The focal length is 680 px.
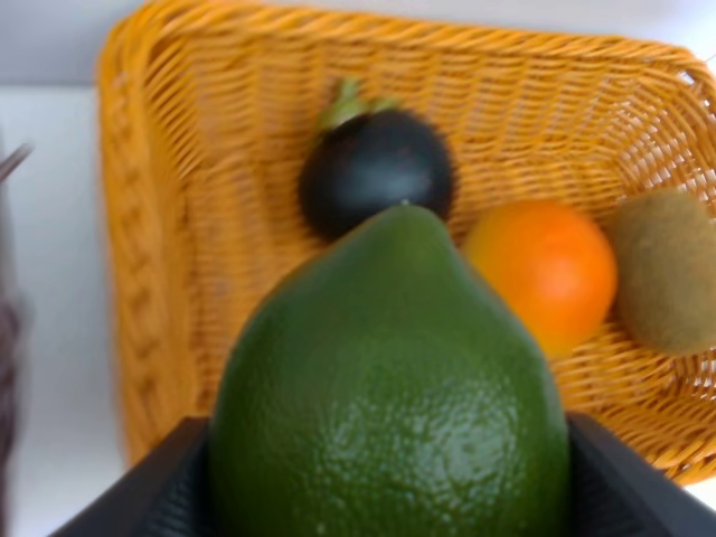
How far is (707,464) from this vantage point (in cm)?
27.0

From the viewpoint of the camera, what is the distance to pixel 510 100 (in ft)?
1.022

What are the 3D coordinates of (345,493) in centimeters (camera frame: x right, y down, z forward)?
(-0.2, 2.8, 8.5)

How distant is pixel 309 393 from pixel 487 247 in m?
0.211

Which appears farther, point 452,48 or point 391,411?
point 452,48

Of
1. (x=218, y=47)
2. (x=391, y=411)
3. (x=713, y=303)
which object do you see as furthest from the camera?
(x=713, y=303)

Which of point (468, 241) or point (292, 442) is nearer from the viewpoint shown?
point (292, 442)

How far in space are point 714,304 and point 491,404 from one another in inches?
9.76

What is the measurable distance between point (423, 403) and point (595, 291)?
0.215 meters

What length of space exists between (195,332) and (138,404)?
0.218 ft

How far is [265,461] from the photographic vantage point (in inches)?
3.50

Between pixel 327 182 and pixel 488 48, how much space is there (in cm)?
8.7

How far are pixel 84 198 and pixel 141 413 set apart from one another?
0.382 feet

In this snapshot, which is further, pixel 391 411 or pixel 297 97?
pixel 297 97

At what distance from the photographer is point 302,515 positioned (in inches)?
3.37

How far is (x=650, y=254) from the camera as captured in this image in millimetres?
310

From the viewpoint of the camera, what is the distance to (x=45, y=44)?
0.272m

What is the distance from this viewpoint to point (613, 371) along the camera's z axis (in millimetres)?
326

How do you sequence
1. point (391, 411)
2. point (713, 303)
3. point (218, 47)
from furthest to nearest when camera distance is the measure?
point (713, 303) → point (218, 47) → point (391, 411)

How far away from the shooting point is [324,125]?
0.883 ft

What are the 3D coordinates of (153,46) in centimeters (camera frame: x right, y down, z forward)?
(-6.7, -7.3, 22.7)

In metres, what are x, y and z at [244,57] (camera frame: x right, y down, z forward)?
(-0.042, -0.077, 0.253)

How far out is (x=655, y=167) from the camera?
0.351 m
